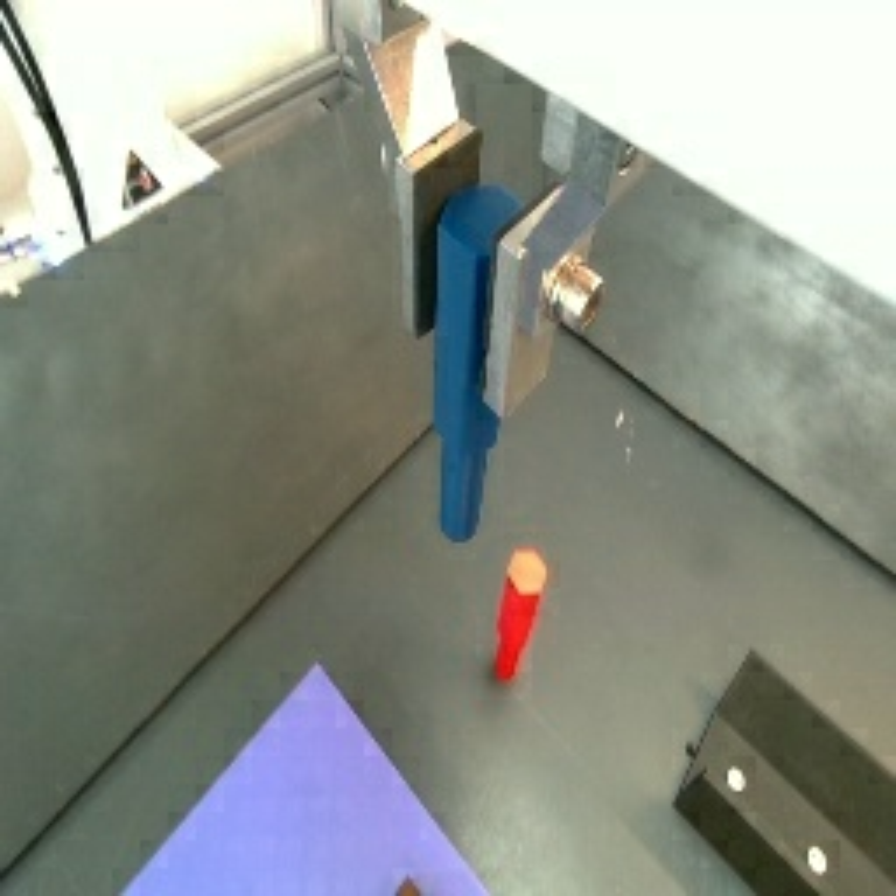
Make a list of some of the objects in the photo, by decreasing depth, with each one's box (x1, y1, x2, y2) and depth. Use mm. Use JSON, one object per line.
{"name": "black metal bracket", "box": [676, 654, 896, 896], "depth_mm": 343}
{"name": "red peg", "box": [494, 550, 546, 682], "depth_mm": 305}
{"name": "purple board", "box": [126, 668, 486, 896], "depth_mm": 287}

